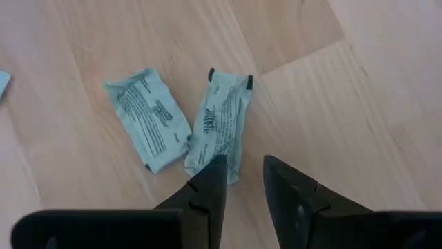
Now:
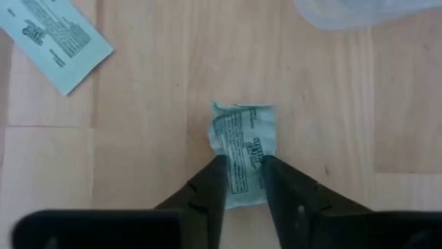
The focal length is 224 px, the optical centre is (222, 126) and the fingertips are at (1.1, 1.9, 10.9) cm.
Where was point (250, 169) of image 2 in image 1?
[163, 129]
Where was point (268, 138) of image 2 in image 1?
[165, 95]
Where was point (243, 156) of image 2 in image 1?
[154, 120]
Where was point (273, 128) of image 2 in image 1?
[164, 85]
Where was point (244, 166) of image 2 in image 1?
[156, 128]
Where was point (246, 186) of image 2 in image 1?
[164, 145]
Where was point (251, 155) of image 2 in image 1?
[159, 116]
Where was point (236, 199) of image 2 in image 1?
[158, 156]
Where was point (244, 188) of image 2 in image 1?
[162, 148]
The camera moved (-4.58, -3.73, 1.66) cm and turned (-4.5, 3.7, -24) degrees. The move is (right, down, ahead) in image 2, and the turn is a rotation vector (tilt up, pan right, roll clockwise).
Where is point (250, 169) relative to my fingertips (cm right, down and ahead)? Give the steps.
Same point in image 1: (163, 129)
Lens distortion: small
Corrected for the turn = (163, 129) rotated by (4.5, -3.7, 24) degrees = (155, 84)
Parallax in x = 155 - 250 = -95 px
Pixels from centre = 155 - 222 = -67 px
Depth = (focal length * move right - pixels from centre * move ahead) / parallax = (224 * (-4.58) - (-67) * 1.66) / (-95) = (-1025.92 - (-111.22)) / (-95) = -914.7 / (-95) = 9.6 cm
Right of the camera = (x - centre x) * depth / focal length = (250 - 222) * 9.6 / 224 = 1.2 cm
Down from the camera = (y - centre y) * depth / focal length = (169 - 126) * 9.6 / 224 = 1.8 cm
From the fingertips = (right, down, depth) - fingertips = (1.2, 1.8, 9.6) - (1.1, 1.9, 10.9) = (0.1, -0.1, -1.3) cm
If I closed now, would that point be between the fingertips? yes
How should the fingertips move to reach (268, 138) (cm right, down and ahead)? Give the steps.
Same point in image 1: (165, 95)
Lens distortion: small
Corrected for the turn = (165, 95) rotated by (4.5, -3.7, 24) degrees = (171, 52)
Parallax in x = 171 - 268 = -97 px
Pixels from centre = 171 - 222 = -51 px
Depth = (focal length * move right - pixels from centre * move ahead) / parallax = (224 * (-4.58) - (-51) * 1.66) / (-97) = (-1025.92 - (-84.66)) / (-97) = -941.26 / (-97) = 9.7 cm
Right of the camera = (x - centre x) * depth / focal length = (268 - 222) * 9.7 / 224 = 2.0 cm
Down from the camera = (y - centre y) * depth / focal length = (138 - 126) * 9.7 / 224 = 0.5 cm
From the fingertips = (right, down, depth) - fingertips = (2.0, 0.5, 9.7) - (1.1, 1.9, 10.9) = (0.9, -1.4, -1.2) cm
If I closed now, would that point be between the fingertips? maybe
